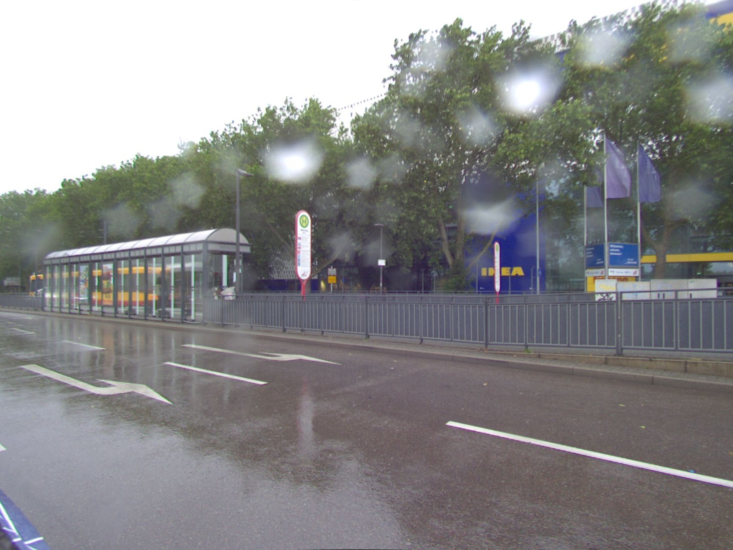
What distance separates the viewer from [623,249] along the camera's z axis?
2976cm

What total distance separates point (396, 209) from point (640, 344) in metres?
26.3

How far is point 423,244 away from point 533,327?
4711 centimetres

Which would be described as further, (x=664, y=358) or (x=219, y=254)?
(x=219, y=254)

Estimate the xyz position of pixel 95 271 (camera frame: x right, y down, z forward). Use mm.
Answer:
(-12119, -171, 20196)

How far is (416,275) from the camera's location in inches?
2679

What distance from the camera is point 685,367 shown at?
20.8 feet

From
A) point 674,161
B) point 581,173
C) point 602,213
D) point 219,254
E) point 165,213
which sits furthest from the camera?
point 165,213

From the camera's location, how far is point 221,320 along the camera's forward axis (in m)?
13.9

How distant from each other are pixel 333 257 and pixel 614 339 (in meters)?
42.7

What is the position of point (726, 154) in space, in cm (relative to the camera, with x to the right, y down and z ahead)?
(2132, -695, 2744)

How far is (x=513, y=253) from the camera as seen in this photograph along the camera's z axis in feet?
193

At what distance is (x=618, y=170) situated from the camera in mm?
28946

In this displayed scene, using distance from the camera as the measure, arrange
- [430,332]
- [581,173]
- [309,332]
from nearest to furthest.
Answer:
[430,332] → [309,332] → [581,173]

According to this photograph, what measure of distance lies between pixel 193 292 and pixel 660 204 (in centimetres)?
3663

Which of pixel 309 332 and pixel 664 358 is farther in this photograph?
pixel 309 332

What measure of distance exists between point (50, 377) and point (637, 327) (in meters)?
9.24

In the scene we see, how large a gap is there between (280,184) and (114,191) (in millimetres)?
31560

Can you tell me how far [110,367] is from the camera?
1884 cm

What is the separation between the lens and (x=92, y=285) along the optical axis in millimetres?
20726

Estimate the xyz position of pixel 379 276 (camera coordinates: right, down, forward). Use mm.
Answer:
(1600, 180, 58541)

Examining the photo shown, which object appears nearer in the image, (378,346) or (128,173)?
(378,346)

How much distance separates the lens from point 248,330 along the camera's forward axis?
43.1 ft
